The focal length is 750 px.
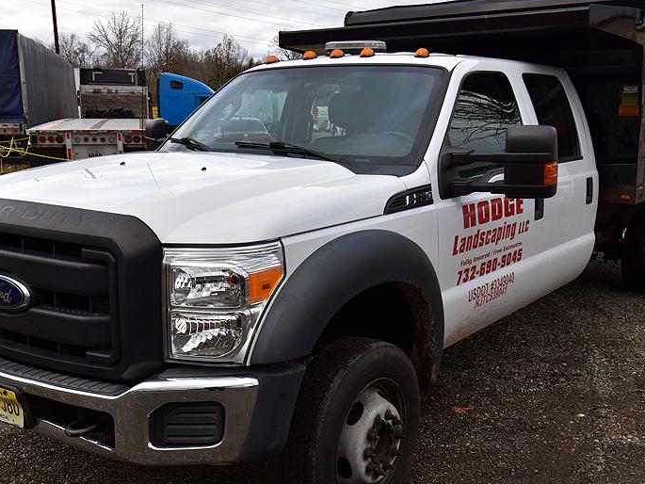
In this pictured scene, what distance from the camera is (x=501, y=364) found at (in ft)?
16.4

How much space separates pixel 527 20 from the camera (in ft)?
14.8

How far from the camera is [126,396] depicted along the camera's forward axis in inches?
96.5

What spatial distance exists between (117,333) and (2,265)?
1.86ft

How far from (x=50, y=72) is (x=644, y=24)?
19.3m

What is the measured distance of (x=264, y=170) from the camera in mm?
3162

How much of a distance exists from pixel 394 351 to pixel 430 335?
0.47 metres

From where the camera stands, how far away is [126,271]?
2.45m

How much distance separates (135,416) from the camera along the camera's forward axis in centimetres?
247

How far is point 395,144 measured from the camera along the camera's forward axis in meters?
3.55

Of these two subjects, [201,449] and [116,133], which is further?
[116,133]

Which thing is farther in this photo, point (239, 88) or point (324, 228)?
point (239, 88)

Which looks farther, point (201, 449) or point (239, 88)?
point (239, 88)

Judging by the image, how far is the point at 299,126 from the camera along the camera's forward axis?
154 inches

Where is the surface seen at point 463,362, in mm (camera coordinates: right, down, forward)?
(960, 816, 5047)

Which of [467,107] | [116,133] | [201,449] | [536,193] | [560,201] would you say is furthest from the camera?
[116,133]

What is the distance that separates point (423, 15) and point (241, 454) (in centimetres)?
470

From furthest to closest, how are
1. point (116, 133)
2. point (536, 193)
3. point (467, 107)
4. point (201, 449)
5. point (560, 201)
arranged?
point (116, 133)
point (560, 201)
point (467, 107)
point (536, 193)
point (201, 449)

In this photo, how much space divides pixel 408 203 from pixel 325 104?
3.06ft

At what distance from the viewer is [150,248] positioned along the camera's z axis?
97.5 inches

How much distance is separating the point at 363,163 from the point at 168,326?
1.36m

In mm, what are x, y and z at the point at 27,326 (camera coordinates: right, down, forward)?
(-1056, 303, 2698)

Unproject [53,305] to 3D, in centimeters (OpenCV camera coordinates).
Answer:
(-95, 23, 267)
